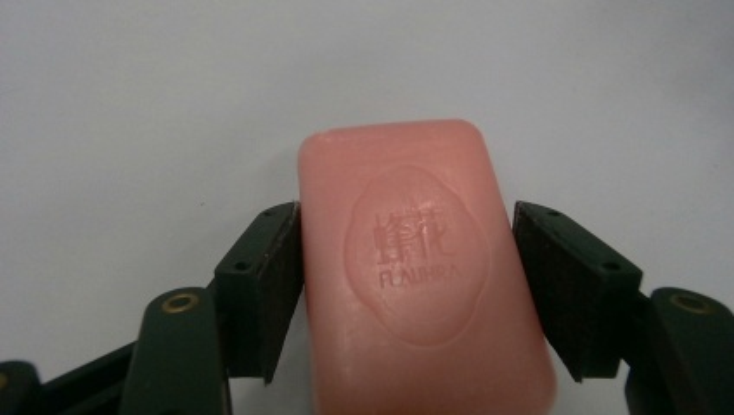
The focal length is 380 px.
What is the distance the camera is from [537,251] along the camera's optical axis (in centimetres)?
8.2

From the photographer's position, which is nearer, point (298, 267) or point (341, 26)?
point (298, 267)

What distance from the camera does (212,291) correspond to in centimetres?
7.1

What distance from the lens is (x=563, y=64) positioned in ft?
0.487

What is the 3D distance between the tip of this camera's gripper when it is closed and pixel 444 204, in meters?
0.026

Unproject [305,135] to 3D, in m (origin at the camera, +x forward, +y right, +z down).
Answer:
(0.133, -0.022, -0.025)

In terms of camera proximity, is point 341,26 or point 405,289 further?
point 341,26

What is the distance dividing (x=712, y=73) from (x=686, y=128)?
33 millimetres

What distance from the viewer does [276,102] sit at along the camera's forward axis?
139 mm

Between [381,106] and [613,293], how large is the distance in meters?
0.098

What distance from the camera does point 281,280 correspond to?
0.076m

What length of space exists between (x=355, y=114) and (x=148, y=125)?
0.245 feet

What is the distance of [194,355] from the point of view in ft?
0.176

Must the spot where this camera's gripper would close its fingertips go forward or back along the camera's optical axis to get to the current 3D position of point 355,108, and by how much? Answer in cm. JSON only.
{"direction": "forward", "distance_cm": 2.4}

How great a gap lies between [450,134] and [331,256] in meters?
0.045

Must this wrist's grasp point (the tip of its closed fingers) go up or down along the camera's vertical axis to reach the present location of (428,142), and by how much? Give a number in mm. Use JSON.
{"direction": "up", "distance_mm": 24}

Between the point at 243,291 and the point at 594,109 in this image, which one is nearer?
the point at 243,291

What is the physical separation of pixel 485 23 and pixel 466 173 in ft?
0.318

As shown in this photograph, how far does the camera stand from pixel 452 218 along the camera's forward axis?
0.293 feet

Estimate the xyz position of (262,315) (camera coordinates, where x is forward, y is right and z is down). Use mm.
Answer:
(67, -19, 19)

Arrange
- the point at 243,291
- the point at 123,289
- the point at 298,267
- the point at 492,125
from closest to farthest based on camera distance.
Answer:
the point at 243,291 → the point at 298,267 → the point at 123,289 → the point at 492,125

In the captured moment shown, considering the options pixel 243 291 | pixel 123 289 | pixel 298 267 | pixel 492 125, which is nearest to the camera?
pixel 243 291

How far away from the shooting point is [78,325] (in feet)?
0.345

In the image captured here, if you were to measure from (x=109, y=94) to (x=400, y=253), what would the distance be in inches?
5.05

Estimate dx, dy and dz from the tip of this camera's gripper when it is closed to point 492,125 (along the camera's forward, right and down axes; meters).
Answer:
(0.022, 0.036, -0.037)

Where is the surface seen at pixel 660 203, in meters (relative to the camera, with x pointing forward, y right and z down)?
(0.124, 0.097, -0.002)

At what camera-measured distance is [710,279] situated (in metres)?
0.113
